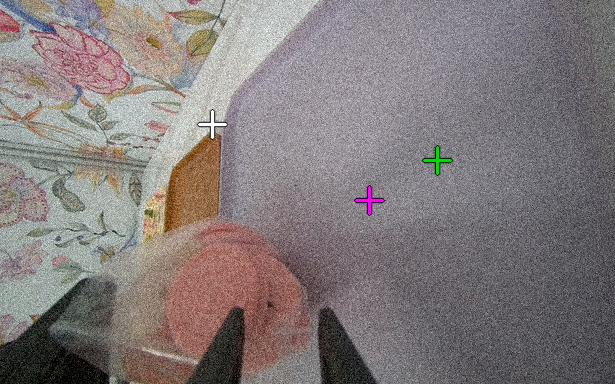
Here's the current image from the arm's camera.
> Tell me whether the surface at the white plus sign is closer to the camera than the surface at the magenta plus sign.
nope
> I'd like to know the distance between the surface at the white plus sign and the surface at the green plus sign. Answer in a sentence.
The actual distance between the surface at the white plus sign and the surface at the green plus sign is close to 10.8 inches.
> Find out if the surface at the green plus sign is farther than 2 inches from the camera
yep
